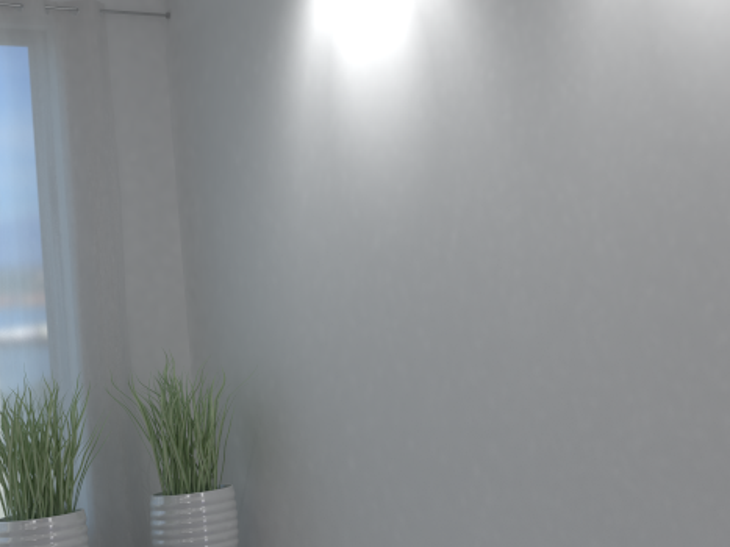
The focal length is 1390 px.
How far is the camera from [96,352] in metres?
7.03

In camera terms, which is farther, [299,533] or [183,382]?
[183,382]

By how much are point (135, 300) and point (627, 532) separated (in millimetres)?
3362

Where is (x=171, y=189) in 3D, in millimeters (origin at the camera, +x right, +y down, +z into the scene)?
(-1010, -443, 7410)

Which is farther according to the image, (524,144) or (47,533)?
(47,533)

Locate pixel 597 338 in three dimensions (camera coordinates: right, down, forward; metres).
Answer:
(0.80, 0.23, 4.76)

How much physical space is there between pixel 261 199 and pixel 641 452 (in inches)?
105

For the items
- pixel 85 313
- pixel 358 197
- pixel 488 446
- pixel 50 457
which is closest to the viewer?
pixel 488 446

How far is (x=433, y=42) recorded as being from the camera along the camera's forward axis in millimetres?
5460

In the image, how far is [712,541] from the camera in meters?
4.36

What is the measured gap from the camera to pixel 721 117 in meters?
4.22

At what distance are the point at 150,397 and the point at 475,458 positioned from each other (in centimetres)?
240

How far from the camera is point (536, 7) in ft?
16.2

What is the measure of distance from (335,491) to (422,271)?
1.22 metres

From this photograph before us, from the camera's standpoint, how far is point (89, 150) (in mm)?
7089

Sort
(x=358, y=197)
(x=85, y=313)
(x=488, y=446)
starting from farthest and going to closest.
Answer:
(x=85, y=313) > (x=358, y=197) > (x=488, y=446)

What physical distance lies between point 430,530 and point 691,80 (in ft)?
7.39

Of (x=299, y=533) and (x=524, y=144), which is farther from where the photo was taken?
(x=299, y=533)

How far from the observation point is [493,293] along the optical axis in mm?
5227

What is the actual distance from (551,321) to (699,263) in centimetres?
76

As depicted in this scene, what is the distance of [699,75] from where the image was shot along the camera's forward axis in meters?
4.28

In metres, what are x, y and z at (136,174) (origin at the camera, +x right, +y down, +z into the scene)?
(-1.17, -0.52, 7.31)

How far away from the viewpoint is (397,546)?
19.2 feet
